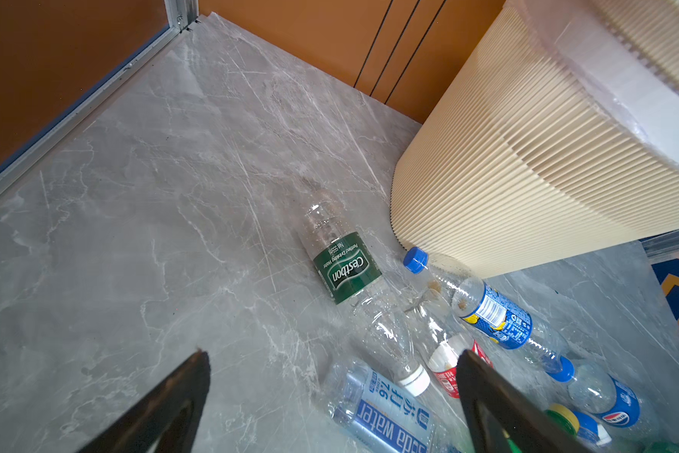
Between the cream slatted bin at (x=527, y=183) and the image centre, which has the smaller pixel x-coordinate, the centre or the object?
the centre
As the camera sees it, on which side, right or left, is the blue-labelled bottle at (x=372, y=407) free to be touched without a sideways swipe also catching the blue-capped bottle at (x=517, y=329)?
left
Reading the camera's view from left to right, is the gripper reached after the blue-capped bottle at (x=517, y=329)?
no
